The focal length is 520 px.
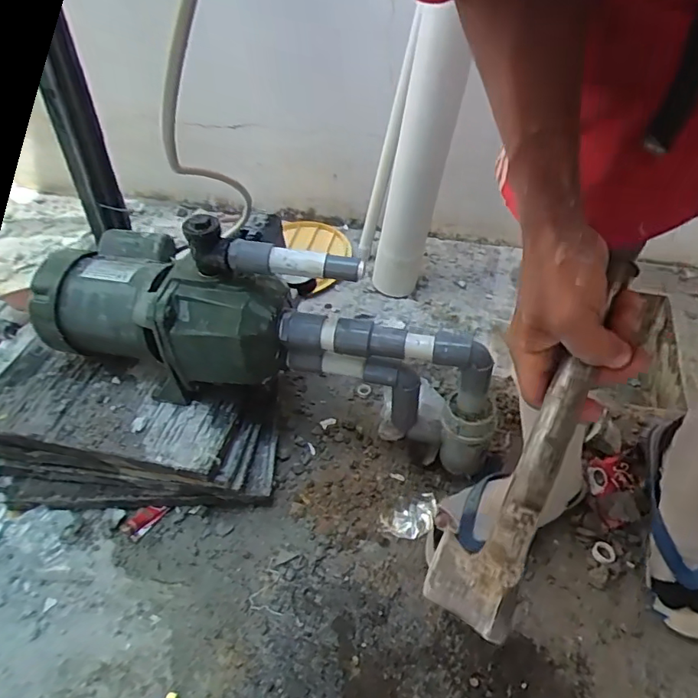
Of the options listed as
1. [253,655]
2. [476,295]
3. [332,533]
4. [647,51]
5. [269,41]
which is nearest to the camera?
[647,51]

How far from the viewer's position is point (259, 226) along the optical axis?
0.78 m

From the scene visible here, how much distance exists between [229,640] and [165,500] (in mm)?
213

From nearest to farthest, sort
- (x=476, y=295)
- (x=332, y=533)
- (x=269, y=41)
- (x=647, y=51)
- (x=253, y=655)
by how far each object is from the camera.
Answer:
(x=647, y=51) → (x=253, y=655) → (x=332, y=533) → (x=476, y=295) → (x=269, y=41)

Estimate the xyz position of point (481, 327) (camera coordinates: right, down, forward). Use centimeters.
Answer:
(25.3, -4.0, 99.7)

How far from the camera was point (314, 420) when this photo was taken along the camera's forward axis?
2.837 ft

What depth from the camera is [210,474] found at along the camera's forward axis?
0.69 metres

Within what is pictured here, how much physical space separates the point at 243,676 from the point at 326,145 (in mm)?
1115

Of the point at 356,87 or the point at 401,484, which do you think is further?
the point at 356,87

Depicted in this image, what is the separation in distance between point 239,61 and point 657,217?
1.06 metres

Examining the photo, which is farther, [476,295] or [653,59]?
[476,295]

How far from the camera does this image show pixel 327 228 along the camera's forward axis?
3.953 ft

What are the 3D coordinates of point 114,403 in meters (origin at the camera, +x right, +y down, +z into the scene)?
(-0.341, 0.080, 0.760)

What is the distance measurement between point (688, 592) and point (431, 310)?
2.003 feet

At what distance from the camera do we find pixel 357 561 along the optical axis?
0.70m

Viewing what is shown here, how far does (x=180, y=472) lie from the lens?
0.69 meters

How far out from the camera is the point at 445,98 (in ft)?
2.62

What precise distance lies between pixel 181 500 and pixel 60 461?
0.17 metres

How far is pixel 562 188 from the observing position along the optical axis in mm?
331

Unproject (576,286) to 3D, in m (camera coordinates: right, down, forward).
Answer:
(0.135, -0.037, 0.311)

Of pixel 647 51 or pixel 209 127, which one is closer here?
pixel 647 51

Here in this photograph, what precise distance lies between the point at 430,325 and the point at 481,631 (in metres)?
0.75

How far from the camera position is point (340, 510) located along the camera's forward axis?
747mm
